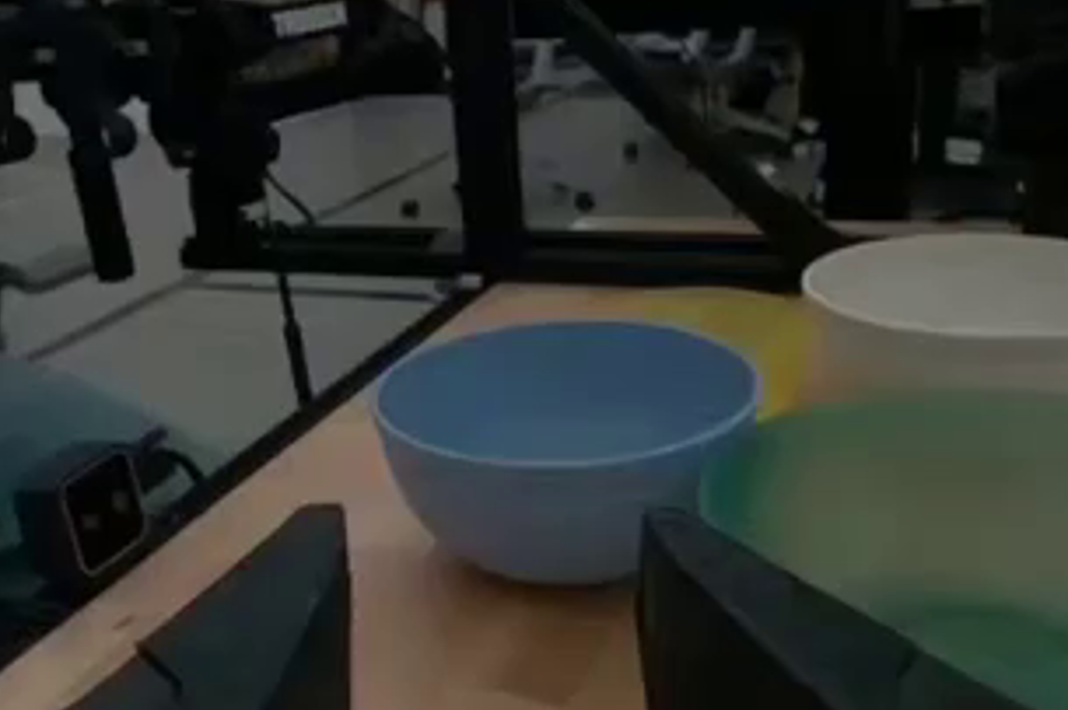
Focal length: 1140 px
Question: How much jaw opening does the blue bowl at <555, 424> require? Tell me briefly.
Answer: Something like 4.5 in.

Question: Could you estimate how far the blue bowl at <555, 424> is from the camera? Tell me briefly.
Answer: 20.1 in or so.

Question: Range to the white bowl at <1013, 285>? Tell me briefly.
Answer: 21.5 in.

